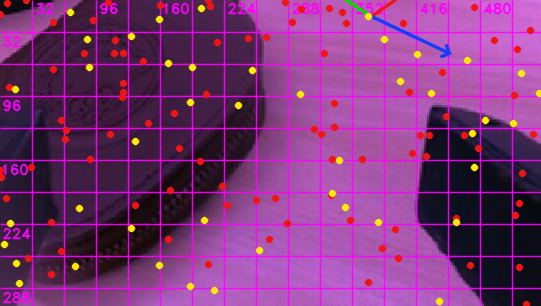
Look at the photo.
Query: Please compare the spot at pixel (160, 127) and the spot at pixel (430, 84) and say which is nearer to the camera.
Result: the spot at pixel (160, 127)
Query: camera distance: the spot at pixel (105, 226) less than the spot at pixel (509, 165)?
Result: no
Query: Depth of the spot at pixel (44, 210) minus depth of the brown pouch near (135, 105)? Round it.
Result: -7 cm
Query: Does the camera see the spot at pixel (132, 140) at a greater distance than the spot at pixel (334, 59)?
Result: no
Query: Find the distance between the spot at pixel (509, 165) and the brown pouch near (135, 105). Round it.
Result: 11 cm
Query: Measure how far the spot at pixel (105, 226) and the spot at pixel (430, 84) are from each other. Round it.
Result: 11 cm
